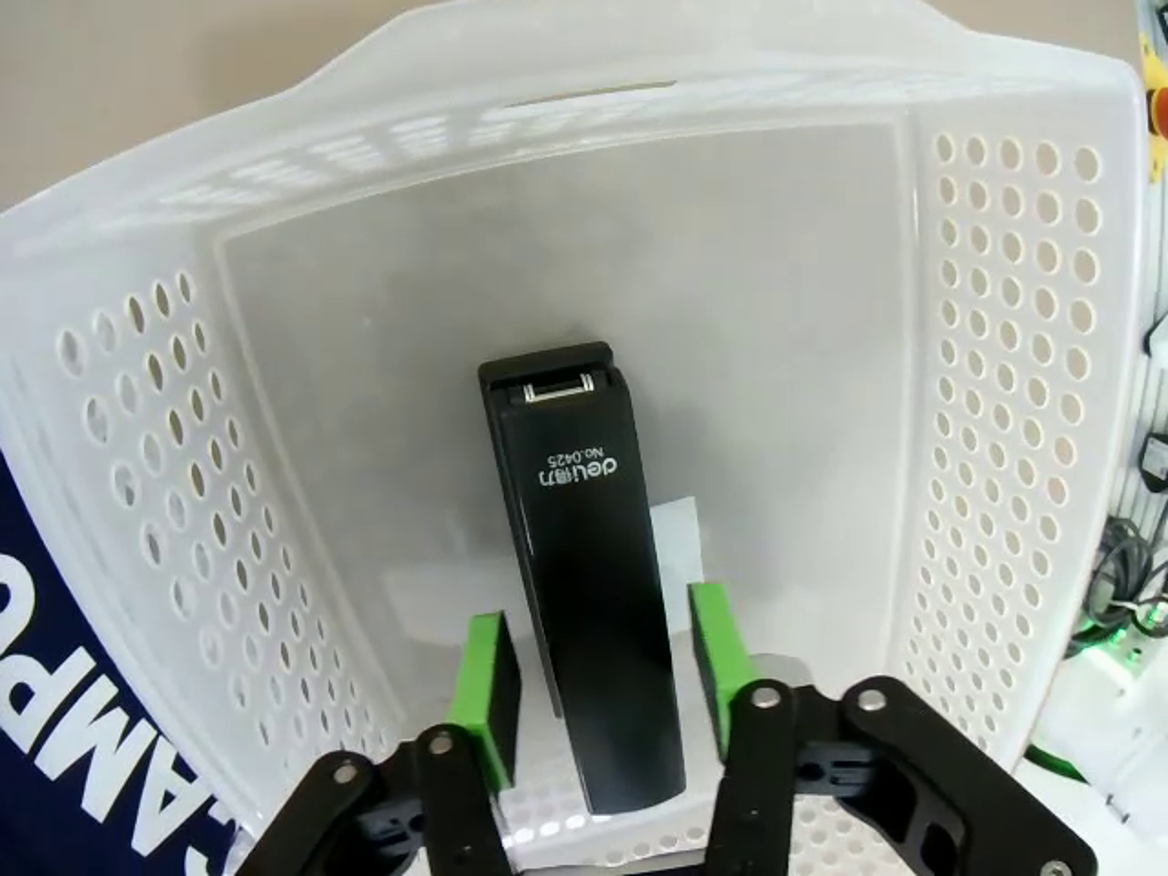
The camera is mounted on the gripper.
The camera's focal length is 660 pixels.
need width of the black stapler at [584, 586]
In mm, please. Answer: approx. 31 millimetres
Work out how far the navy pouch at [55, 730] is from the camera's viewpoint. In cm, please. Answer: approx. 13.1 centimetres
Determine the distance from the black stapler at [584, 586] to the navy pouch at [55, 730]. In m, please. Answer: approx. 0.154 metres
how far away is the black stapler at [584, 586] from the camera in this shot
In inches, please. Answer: approx. 5.9 inches
